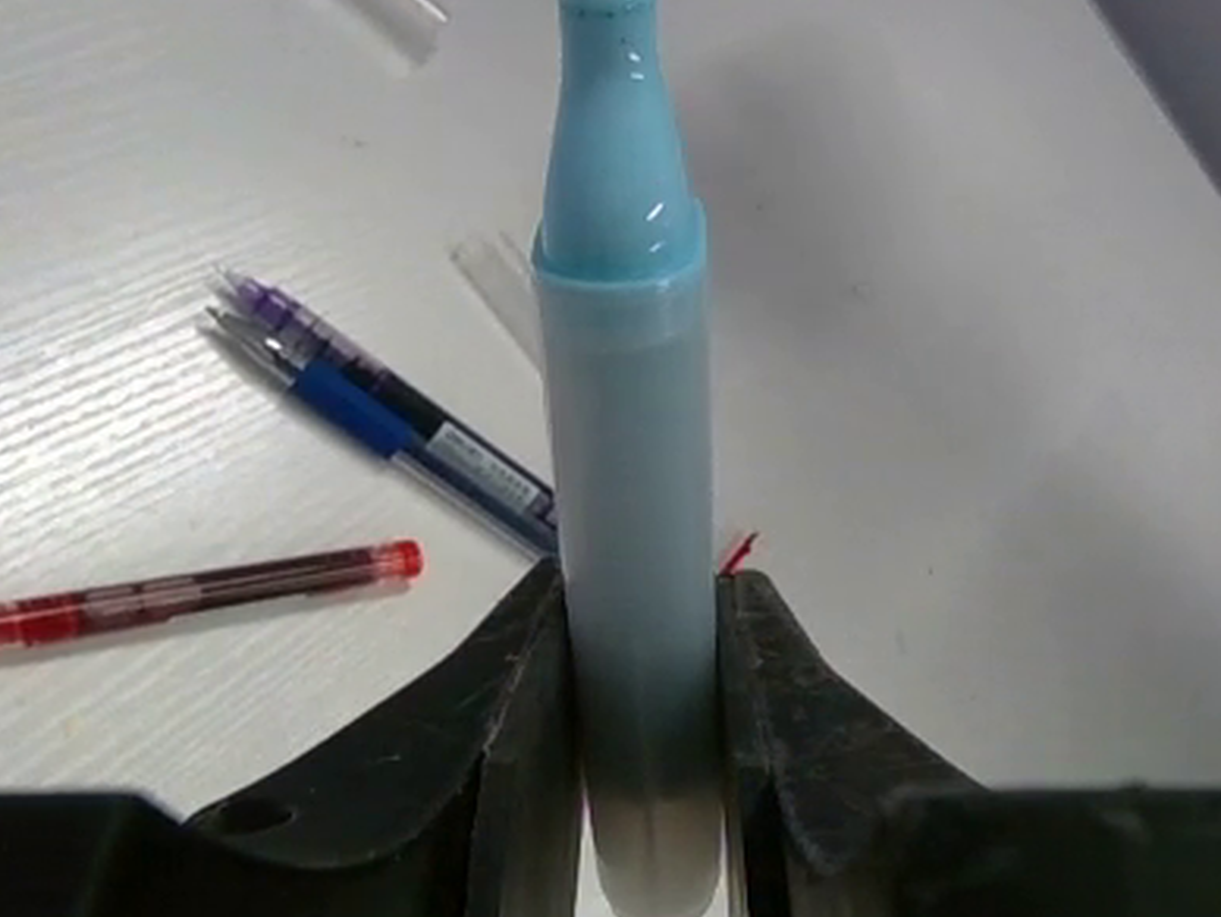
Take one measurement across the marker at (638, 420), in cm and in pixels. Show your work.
Actual size: about 1.3 cm
Edge pixels: (551, 423), (708, 418)
Size in the image = sqrt((708 - 551)^2 + (423 - 418)^2) = 157 px
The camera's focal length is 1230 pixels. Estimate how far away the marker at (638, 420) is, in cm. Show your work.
Distance = focal length * actual size / size in the image = 1230 * 1.3 / 157 = 10.2 cm
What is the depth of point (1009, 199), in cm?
50.6
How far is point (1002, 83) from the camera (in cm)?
53.8
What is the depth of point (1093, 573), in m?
0.448
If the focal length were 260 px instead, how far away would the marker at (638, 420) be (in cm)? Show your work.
Distance = focal length * actual size / size in the image = 260 * 1.3 / 157 = 2.2 cm
